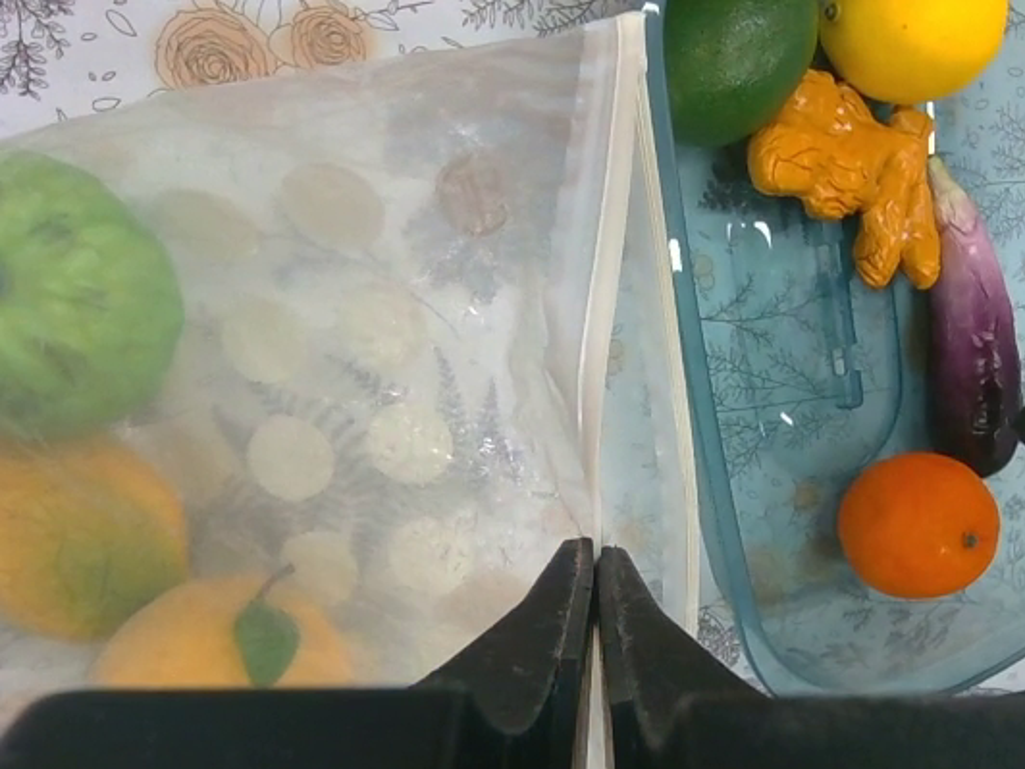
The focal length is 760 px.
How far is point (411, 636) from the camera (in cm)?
32.8
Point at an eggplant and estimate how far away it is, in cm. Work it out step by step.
Position in the image: (973, 351)
Opposite edges: (931, 318), (1012, 314)
Apparent size = sqrt((1012 - 931)^2 + (318 - 314)^2) = 81 px
True size: about 4.1 cm
Distance = focal length * true size / apparent size = 760 * 4.1 / 81 = 38.5 cm
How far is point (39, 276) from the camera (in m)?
0.22
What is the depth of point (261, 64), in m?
0.28
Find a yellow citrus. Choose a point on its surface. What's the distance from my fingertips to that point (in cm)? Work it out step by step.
Where the fingertips would meet: at (594, 561), depth: about 14.9 cm
Yellow citrus: at (910, 53), depth: about 32.7 cm
Ahead = object depth - fingertip depth = 32.7 - 14.9 = 17.8 cm
Right of the fingertips: about 13.7 cm
Down from the fingertips: about -20.0 cm
Total distance = sqrt(ahead^2 + right^2 + down^2) = sqrt(17.8^2 + 13.7^2 + (-20.0)^2) = 30.1 cm
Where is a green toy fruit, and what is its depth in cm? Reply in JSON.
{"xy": [91, 307], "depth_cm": 22.6}
